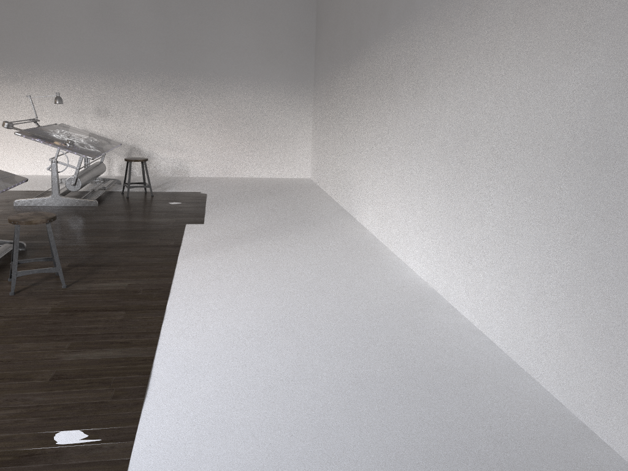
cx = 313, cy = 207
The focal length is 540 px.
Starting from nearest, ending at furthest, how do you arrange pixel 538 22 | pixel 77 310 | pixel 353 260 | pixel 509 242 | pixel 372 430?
pixel 372 430 < pixel 538 22 < pixel 509 242 < pixel 77 310 < pixel 353 260

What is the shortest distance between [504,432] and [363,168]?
4.15 meters

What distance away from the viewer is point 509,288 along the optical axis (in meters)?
3.17

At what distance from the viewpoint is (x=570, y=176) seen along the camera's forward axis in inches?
104

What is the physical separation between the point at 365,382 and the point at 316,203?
4820 millimetres

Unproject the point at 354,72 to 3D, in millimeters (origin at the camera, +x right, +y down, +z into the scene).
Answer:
(502, -1679, 6781)

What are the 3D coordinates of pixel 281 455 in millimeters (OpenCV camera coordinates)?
(-134, 1016, 2218)

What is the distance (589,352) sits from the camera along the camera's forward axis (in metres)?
2.50

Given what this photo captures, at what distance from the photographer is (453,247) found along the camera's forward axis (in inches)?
154

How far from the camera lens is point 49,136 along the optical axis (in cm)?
689

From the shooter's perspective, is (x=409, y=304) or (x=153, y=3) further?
(x=153, y=3)

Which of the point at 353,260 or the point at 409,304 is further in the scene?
the point at 353,260

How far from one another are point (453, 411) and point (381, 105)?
369 cm

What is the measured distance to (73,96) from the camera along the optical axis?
29.4 ft

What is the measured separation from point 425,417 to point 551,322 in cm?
83

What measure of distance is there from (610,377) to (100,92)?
28.4 ft

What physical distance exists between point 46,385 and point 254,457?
3.86 ft

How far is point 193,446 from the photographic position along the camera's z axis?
7.41 feet

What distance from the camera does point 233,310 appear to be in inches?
145

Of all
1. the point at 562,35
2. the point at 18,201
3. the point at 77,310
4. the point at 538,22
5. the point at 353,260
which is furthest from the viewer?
the point at 18,201

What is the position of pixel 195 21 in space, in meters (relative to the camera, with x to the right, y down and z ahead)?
(-1.98, -3.09, 9.07)

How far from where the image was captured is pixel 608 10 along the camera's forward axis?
7.81 feet
